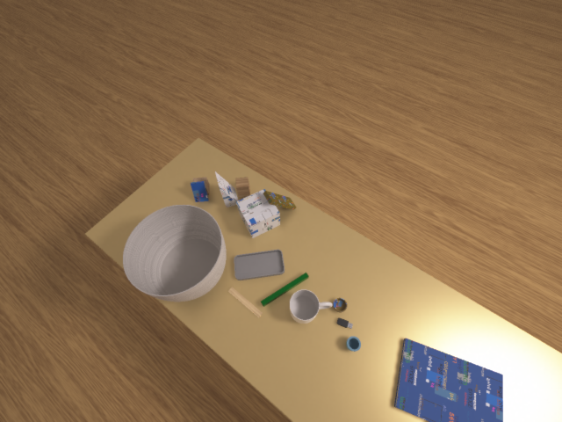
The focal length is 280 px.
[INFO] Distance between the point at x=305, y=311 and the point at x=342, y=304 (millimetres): 102
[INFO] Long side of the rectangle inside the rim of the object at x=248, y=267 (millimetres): 137
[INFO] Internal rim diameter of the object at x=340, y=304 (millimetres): 32
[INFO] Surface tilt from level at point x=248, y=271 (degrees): 1
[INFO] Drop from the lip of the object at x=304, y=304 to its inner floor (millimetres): 60
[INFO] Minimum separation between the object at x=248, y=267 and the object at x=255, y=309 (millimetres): 24
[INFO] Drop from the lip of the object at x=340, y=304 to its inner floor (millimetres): 13
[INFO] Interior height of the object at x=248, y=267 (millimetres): 11
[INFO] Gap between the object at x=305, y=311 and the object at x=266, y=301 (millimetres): 26
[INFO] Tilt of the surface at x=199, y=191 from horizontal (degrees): 65
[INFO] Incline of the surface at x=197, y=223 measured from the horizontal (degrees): 79
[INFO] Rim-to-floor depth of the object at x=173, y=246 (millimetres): 153
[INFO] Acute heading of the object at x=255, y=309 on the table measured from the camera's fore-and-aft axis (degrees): 50
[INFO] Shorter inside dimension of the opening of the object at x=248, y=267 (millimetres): 68
